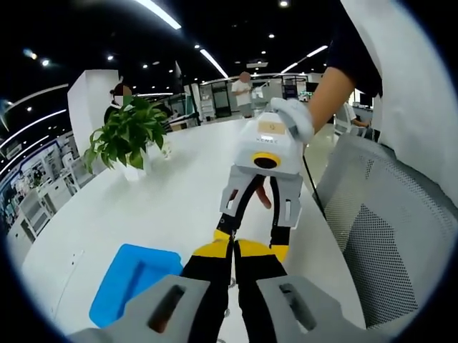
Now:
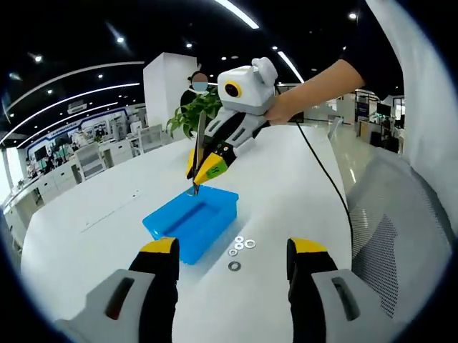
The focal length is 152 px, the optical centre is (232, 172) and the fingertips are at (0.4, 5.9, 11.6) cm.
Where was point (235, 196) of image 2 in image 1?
[176, 256]
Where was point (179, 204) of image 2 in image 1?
[118, 270]
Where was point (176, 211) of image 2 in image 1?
[118, 282]
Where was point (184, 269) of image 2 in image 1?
out of view
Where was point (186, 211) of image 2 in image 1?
[128, 279]
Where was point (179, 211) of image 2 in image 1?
[121, 282]
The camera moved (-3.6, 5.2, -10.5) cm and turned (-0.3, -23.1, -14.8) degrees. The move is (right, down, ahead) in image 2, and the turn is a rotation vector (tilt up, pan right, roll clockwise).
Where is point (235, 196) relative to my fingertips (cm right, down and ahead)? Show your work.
In image 1: (176, 256)
Lens distortion: too large to triangulate
Depth ≈ 30.7 cm
Right of the camera = (x - centre x) × depth / focal length = (235 - 232) × 30.7 / 152 = 0.6 cm
Down from the camera = (y - centre y) × depth / focal length = (196 - 172) × 30.7 / 152 = 4.8 cm
Offset = (right, down, depth) - fingertips = (0.6, 4.8, 30.7) - (0.4, 5.9, 11.6) = (0.2, -1.1, 19.1) cm
Is that point where the fingertips would close? no
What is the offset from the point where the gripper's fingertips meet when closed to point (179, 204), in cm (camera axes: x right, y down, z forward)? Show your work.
In image 1: (118, 270)
Lens distortion: too large to triangulate
Depth ≈ 31.5 cm
Right of the camera ≈ -11.7 cm
Down from the camera ≈ 7.0 cm
Offset = (right, down, depth) - fingertips = (-11.7, 7.0, 31.5) - (0.4, 5.9, 11.6) = (-12.1, 1.1, 19.9) cm
Is that point where the fingertips would close? no
